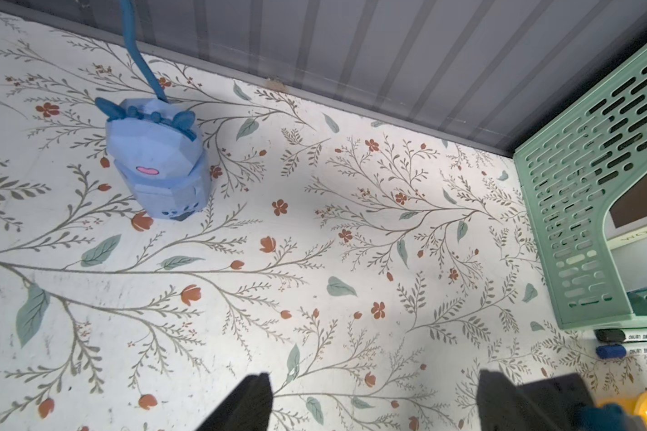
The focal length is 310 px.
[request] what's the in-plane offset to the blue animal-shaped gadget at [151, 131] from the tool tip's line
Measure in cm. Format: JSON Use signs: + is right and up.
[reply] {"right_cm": -14.0, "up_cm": 4.5}
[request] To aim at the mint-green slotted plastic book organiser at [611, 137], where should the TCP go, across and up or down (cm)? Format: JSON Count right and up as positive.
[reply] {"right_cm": 27.9, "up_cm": 0.5}
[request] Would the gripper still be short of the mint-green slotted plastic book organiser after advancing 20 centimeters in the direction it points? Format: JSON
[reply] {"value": true}
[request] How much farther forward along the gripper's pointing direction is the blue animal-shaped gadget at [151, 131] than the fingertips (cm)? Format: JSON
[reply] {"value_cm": 13.5}
